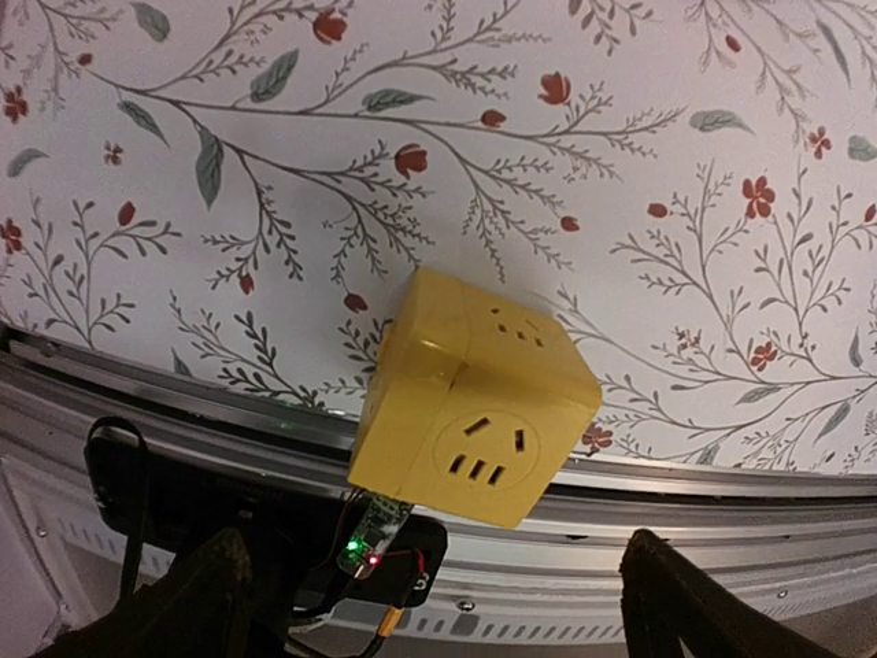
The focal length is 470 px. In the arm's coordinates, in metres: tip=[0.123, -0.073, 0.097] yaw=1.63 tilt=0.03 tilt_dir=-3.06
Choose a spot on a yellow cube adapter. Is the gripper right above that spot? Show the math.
Yellow cube adapter: at (483, 398)
Going straight down, the gripper lands at: (436, 452)
Offset right in the image ≈ 0.012 m
Offset up in the image ≈ 0.018 m
Image right, in the arm's axes = (cos(yaw), sin(yaw)) = (cos(1.63), sin(1.63)) = (-0.059, 0.998)
Image up, in the arm's axes = (-sin(yaw), cos(yaw)) = (-0.998, -0.059)
Move = offset right × image right + offset up × image up = 0.012 × (-0.059, 0.998) + 0.018 × (-0.998, -0.059) = (-0.019, 0.011) m
Goal = tip + move = (0.123, -0.073) + (-0.019, 0.011) = (0.104, -0.062) m
Length of the move = √((-0.019)² + 0.011²) = 0.022 m
Lined up (within 0.02 m)? 0.022 ≥ 0.02, so no
